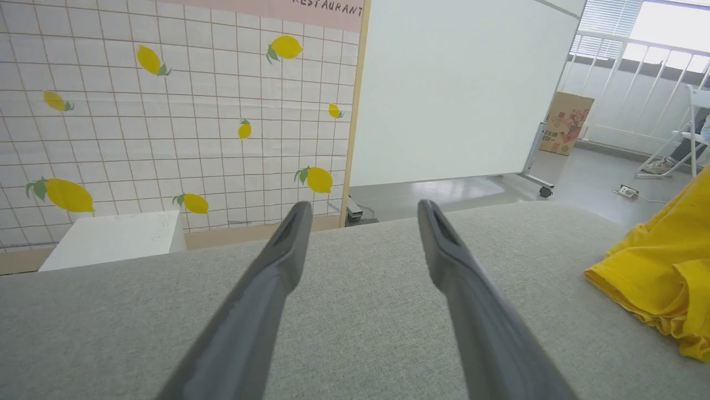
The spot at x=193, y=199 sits 70.2 centimeters from the camera.
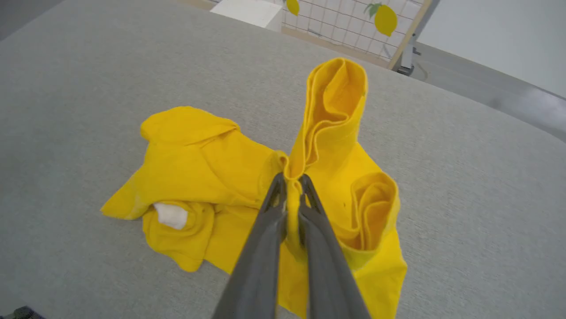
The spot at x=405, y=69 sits 83.5 centimeters from the camera.
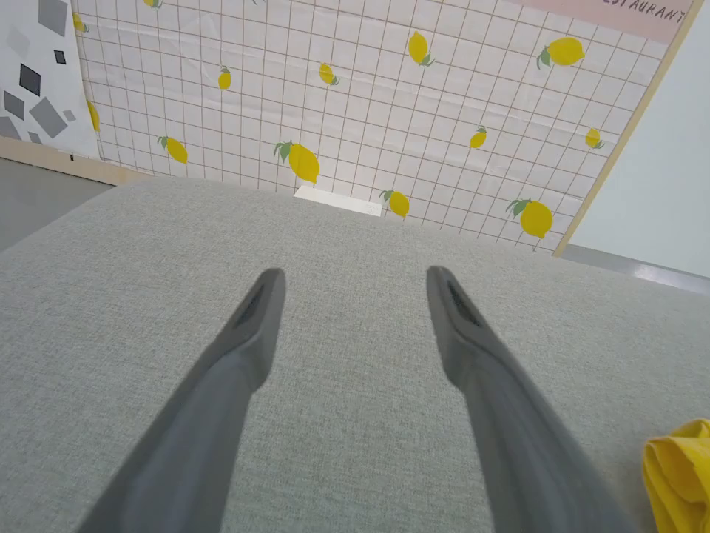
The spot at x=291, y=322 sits 25.0 centimeters from the camera.
